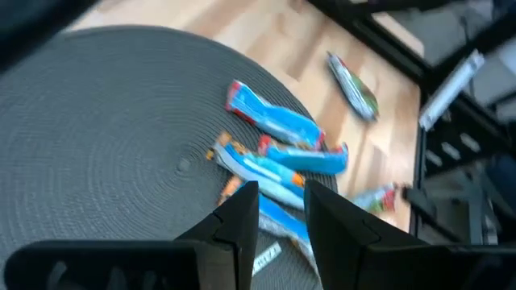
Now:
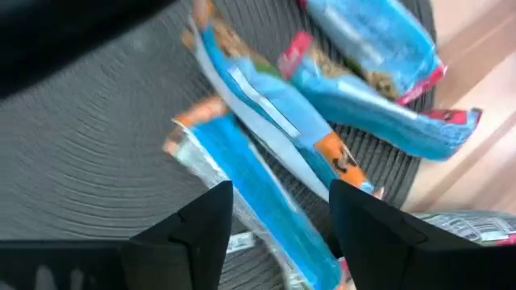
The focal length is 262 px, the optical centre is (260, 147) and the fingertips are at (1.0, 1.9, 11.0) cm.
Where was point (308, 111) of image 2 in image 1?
[281, 167]
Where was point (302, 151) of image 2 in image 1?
[287, 187]
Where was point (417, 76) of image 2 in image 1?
[315, 138]
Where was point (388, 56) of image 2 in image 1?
[299, 134]
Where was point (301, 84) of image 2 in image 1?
[271, 156]
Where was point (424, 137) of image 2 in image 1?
[331, 162]
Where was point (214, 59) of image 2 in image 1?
[235, 158]
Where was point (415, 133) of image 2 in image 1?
[327, 162]
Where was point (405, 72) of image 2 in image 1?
[310, 138]
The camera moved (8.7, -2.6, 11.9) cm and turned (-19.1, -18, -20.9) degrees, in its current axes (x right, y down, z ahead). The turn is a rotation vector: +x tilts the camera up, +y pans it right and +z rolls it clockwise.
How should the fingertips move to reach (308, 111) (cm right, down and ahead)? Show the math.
In image 1: (281, 167)
Lens distortion: small
With the camera's turn undone = (281, 167) rotated by (19.1, 18, 20.9) degrees = (377, 101)
Shift in x = 377 - 308 = 69 px
Pixels from centre = 377 - 260 = 117 px
Depth = (focal length · move right - pixels from centre · move ahead) / shift = (262 · 8.7 - 117 · 11.9) / 69 = (2279.4 - 1392.3) / 69 = 887.1 / 69 = 12.9 cm
Right of the camera = (x - centre x) · depth / focal length = (308 - 260) · 12.9 / 262 = 2.4 cm
Down from the camera = (y - centre y) · depth / focal length = (111 - 147) · 12.9 / 262 = -1.8 cm
From the fingertips = (right, down, depth) - fingertips = (2.4, -1.8, 12.9) - (1.0, 1.9, 11.0) = (1.4, -3.7, 1.9) cm
If I closed now, would that point be between the fingertips? no
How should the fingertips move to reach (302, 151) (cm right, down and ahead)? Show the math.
In image 1: (287, 187)
Lens distortion: small
With the camera's turn undone = (287, 187) rotated by (19.1, 18, 20.9) degrees = (373, 123)
Shift in x = 373 - 302 = 71 px
Pixels from centre = 373 - 260 = 113 px
Depth = (focal length · move right - pixels from centre · move ahead) / shift = (262 · 8.7 - 113 · 11.9) / 71 = (2279.4 - 1344.7) / 71 = 934.7 / 71 = 13.2 cm
Right of the camera = (x - centre x) · depth / focal length = (302 - 260) · 13.2 / 262 = 2.1 cm
Down from the camera = (y - centre y) · depth / focal length = (151 - 147) · 13.2 / 262 = 0.2 cm
From the fingertips = (right, down, depth) - fingertips = (2.1, 0.2, 13.2) - (1.0, 1.9, 11.0) = (1.1, -1.7, 2.2) cm
If I closed now, would that point be between the fingertips? no
